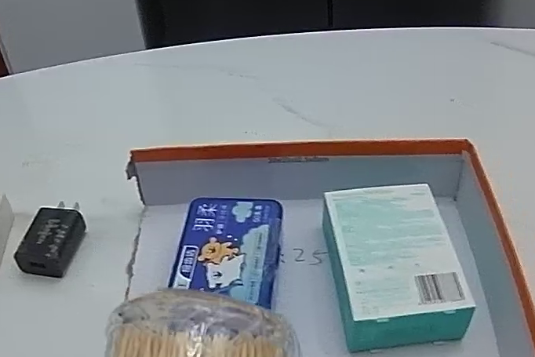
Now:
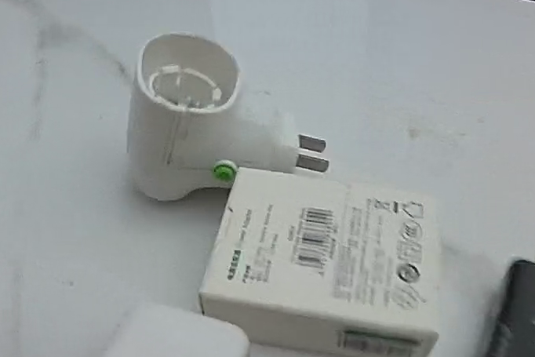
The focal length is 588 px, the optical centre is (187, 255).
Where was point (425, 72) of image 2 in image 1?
[43, 126]
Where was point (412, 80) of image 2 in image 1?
[33, 133]
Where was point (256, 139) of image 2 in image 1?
out of view
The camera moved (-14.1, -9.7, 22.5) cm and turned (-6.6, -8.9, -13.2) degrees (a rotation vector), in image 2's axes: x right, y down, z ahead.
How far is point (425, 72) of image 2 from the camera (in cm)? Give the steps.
Same point in image 1: (43, 126)
Lens distortion: too large to triangulate
Estimated depth ~ 28.3 cm
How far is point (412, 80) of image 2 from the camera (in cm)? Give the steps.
Same point in image 1: (33, 133)
Lens distortion: too large to triangulate
Estimated depth ~ 28.0 cm
